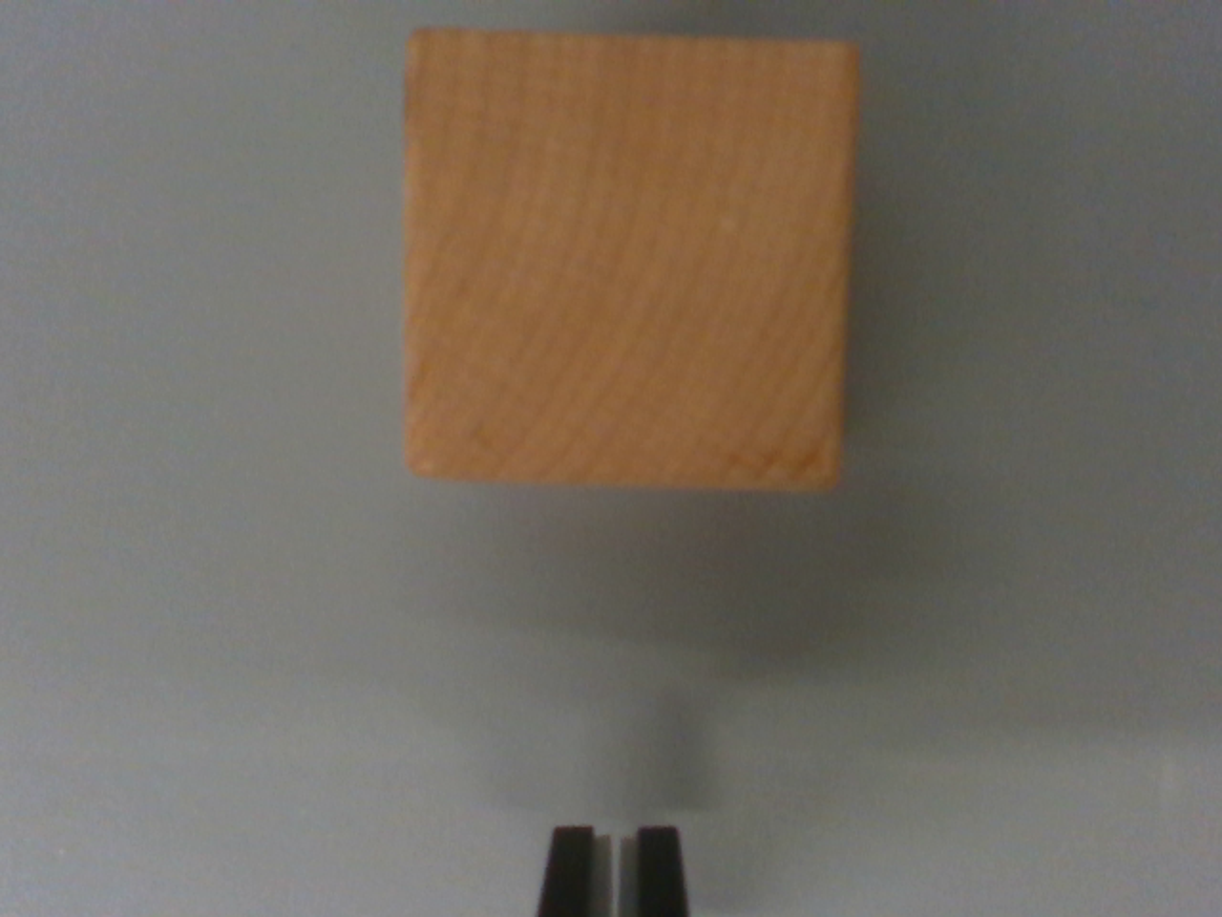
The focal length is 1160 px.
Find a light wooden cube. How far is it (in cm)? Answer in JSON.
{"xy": [631, 205], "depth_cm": 11.4}
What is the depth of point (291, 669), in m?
0.16
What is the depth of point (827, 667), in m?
0.16
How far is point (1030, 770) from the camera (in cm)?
16.3
